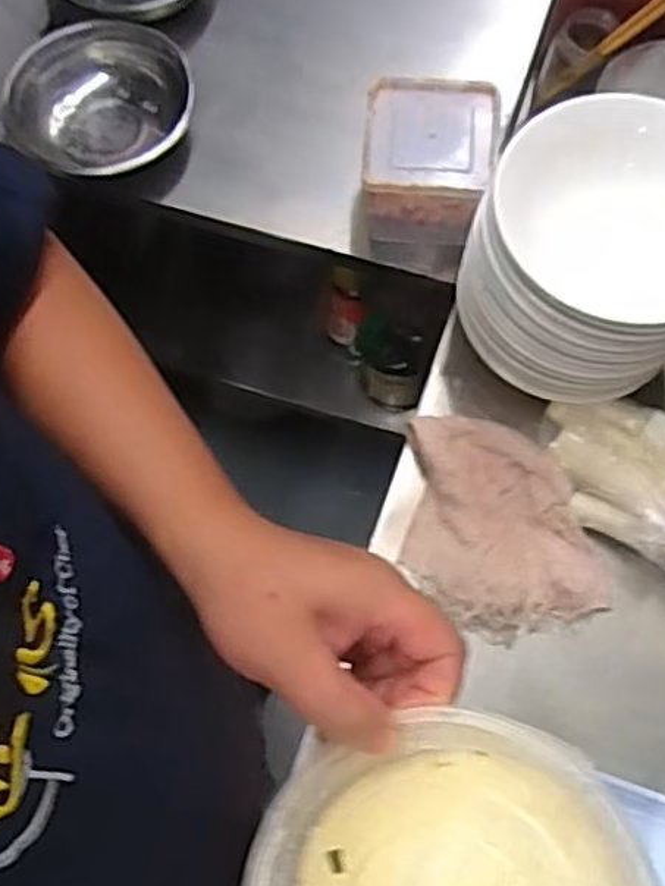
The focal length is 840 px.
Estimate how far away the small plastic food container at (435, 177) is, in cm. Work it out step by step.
Endpoints: (426, 80), (427, 275)
Actual size ~ 17.9 cm
Size in the image = sqrt((427 - 426)**2 + (275 - 80)**2) = 195 px
Depth = focal length * actual size / size in the image = 840 * 17.9 / 195 = 77.1 cm
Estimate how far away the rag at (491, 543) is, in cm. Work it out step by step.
Endpoints: (494, 423), (494, 642)
Actual size ~ 18.9 cm
Size in the image = 642 - 423 = 219 px
Depth = focal length * actual size / size in the image = 840 * 18.9 / 219 = 72.5 cm
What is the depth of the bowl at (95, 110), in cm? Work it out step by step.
Endpoints: (1, 100), (194, 100)
Actual size ~ 18.8 cm
Size in the image = 194 - 1 = 193 px
Depth = focal length * actual size / size in the image = 840 * 18.8 / 193 = 81.8 cm
